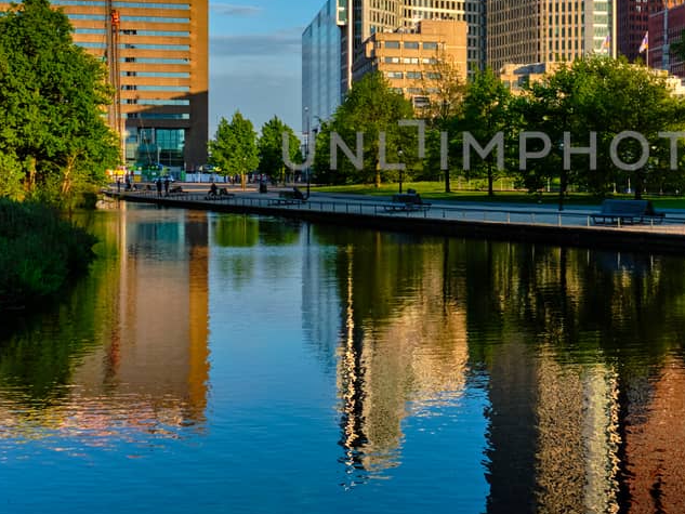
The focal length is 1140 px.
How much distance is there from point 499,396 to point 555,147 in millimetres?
60910

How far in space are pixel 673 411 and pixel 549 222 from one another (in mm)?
39534

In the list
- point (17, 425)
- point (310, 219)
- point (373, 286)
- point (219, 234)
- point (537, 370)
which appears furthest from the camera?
point (310, 219)

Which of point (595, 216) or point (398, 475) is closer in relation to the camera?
point (398, 475)

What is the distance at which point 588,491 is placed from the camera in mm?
11683

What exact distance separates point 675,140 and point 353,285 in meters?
40.2

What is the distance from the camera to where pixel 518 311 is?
26293 millimetres

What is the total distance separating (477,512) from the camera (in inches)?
442

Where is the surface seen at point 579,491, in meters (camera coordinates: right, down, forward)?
(2.42, 2.39, 11.70)

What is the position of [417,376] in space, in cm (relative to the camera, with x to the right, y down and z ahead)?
(122, 189, 1855)

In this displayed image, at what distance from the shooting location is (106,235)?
60013 mm

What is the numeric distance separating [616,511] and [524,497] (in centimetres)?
103

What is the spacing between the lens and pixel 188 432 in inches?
591

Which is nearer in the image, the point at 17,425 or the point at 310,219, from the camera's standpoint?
the point at 17,425

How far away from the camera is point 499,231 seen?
167 feet

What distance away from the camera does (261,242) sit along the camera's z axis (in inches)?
2064

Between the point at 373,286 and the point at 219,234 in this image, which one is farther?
the point at 219,234

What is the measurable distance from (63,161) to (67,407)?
61349mm

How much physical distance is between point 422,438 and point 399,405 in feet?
6.56

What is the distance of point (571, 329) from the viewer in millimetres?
22900

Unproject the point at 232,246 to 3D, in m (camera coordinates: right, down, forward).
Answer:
(-4.60, -0.52, 50.61)

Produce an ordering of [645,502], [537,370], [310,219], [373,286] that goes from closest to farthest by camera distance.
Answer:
[645,502] → [537,370] → [373,286] → [310,219]

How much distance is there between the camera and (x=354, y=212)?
235ft
